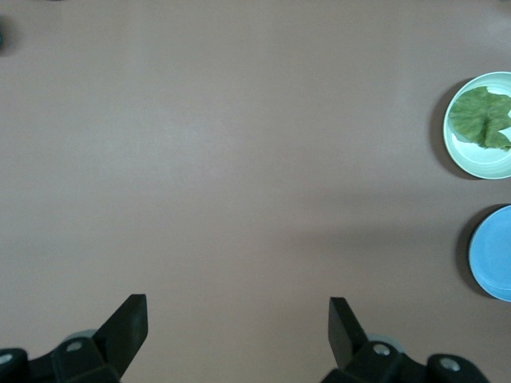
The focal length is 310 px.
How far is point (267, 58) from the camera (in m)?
0.59
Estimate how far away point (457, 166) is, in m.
0.60
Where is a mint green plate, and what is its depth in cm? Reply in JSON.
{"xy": [490, 163], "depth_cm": 59.5}
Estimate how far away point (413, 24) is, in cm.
58.2
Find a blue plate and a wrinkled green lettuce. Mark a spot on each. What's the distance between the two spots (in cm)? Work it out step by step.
Blue plate: at (490, 243), depth: about 60.5 cm
Wrinkled green lettuce: at (480, 113), depth: about 57.5 cm
Gap across the image: about 25.3 cm
Depth gap = 60.5 - 57.5 = 3.0 cm
Straight-line distance = sqrt(gap across the image^2 + depth gap^2) = sqrt(25.3^2 + 3.0^2) = 25.5 cm
